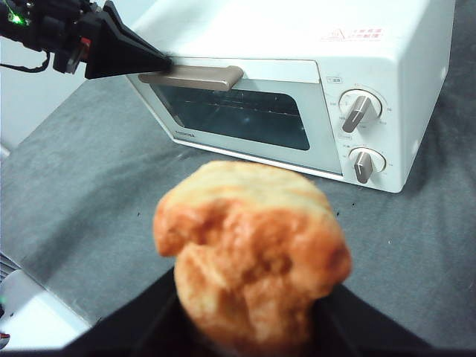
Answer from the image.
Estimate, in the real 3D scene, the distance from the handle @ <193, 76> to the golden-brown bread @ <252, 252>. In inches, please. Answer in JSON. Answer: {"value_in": 11.8}
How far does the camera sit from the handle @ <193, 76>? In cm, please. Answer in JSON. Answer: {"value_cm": 34.6}
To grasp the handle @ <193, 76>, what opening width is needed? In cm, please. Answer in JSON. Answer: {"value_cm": 2.4}
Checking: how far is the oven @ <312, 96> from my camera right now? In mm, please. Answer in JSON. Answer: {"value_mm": 311}
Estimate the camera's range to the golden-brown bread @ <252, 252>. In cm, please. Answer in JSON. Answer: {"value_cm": 7.7}
